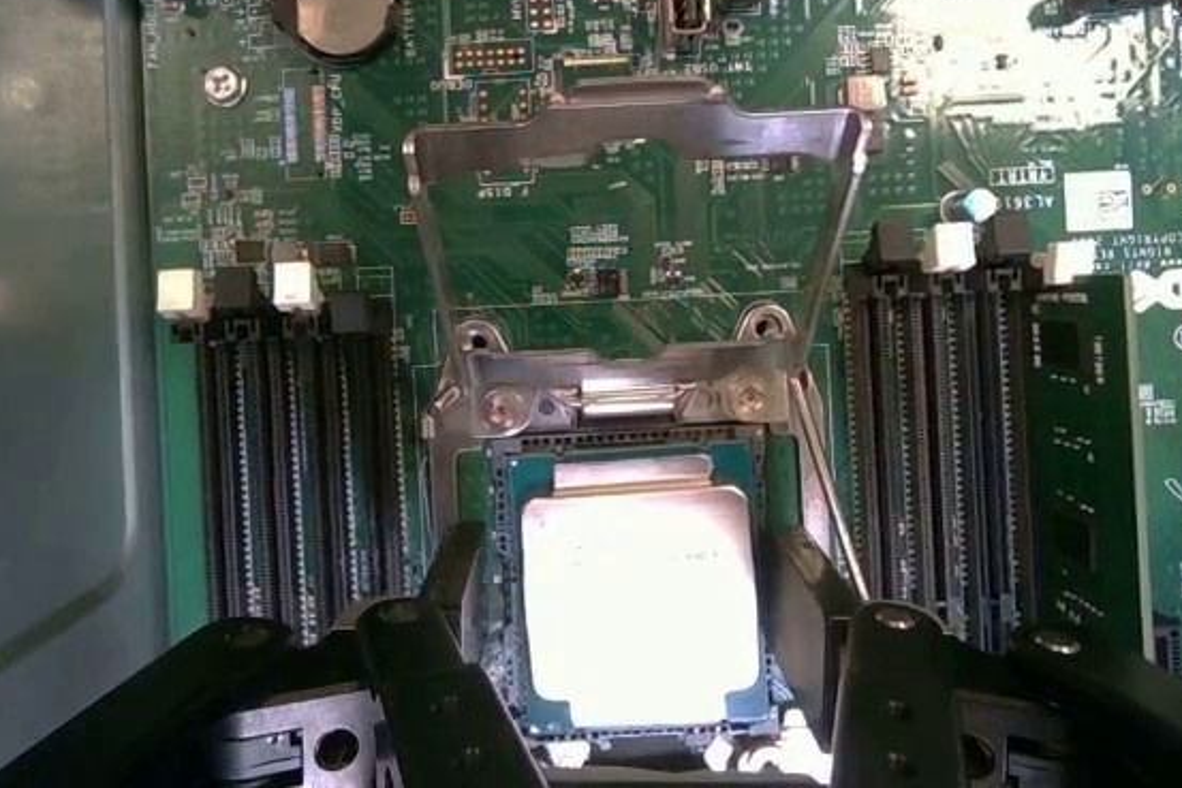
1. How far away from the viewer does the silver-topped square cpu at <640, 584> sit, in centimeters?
15.5 centimeters.
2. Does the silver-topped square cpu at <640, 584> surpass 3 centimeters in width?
Yes.
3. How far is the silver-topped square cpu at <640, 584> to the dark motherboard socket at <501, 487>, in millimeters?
31 millimeters.
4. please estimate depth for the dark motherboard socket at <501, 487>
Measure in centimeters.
15.9 centimeters.
